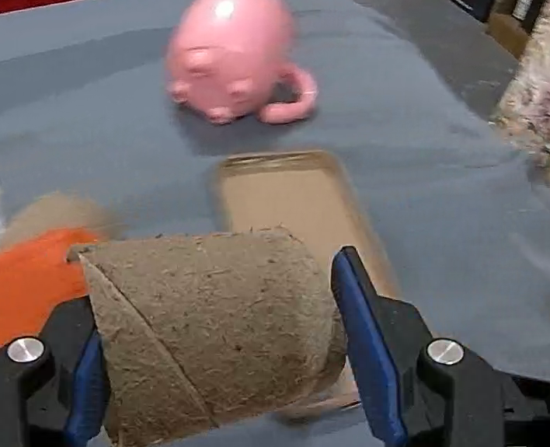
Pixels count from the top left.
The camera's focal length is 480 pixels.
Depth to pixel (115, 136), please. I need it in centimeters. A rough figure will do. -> about 28 centimeters
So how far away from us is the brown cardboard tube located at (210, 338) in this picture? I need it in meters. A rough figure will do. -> about 0.09 meters
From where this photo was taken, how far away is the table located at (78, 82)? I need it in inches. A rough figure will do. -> about 12 inches
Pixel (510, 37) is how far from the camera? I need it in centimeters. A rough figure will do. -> about 159 centimeters
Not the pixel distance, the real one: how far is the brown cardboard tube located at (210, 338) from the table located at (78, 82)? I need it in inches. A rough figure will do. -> about 11 inches
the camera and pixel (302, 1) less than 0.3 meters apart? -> no
